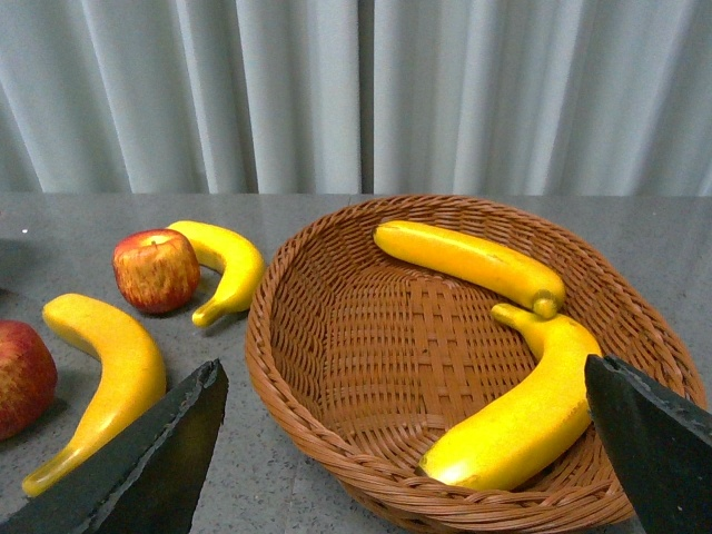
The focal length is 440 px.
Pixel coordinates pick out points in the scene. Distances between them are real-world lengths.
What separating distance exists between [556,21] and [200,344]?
556 mm

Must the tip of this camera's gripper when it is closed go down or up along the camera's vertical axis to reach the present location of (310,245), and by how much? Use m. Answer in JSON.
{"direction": "up", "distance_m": 0.046}

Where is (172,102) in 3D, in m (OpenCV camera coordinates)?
(-0.263, -0.243, 0.630)

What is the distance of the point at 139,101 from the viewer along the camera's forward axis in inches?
23.94

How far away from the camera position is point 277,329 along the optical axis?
289 mm

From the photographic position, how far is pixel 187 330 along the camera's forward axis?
14.61 inches

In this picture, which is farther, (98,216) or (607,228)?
(98,216)

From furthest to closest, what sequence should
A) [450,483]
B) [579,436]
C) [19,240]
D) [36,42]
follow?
[36,42], [19,240], [579,436], [450,483]

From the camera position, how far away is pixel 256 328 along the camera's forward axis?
269 mm

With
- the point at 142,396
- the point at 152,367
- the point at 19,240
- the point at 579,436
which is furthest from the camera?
the point at 19,240

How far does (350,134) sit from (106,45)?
33.2cm

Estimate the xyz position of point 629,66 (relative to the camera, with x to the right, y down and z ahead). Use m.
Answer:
(0.354, -0.268, 0.570)

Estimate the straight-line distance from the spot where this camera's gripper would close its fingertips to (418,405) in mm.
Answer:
197

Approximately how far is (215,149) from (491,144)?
15.60 inches

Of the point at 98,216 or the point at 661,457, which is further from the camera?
the point at 98,216

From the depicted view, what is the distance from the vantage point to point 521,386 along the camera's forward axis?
0.251 meters

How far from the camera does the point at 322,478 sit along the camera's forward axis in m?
0.251

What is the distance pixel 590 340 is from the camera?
0.919 feet

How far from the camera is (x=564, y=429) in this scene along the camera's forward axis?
8.93 inches

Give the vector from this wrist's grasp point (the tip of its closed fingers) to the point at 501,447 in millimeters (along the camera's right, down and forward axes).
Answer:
(62, 62, 112)

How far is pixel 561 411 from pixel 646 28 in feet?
1.808

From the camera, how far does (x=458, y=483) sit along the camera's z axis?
0.198 meters

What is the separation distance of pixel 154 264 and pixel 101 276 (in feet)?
0.419

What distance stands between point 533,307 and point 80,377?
336 millimetres

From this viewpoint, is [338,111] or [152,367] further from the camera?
[338,111]

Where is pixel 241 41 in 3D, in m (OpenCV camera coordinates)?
(-0.146, -0.295, 0.562)

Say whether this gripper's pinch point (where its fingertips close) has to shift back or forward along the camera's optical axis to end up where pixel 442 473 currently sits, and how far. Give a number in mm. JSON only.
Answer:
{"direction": "forward", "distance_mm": 101}
